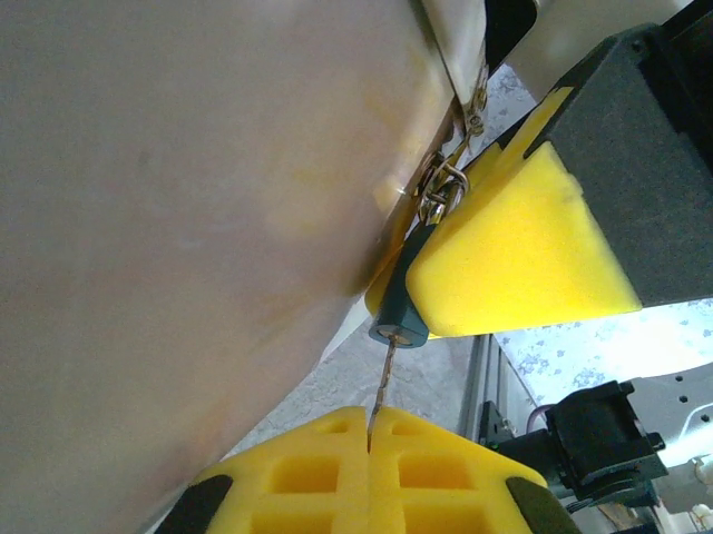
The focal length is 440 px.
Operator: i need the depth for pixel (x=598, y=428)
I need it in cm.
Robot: About 35 cm from the camera.
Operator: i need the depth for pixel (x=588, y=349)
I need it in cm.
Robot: About 66 cm from the camera.
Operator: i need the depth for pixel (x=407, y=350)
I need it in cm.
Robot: About 43 cm from the camera.
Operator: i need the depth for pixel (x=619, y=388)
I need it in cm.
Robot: About 36 cm from the camera.
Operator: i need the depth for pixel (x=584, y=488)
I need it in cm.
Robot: About 34 cm from the camera.
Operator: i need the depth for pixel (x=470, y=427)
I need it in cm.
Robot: About 47 cm from the camera.
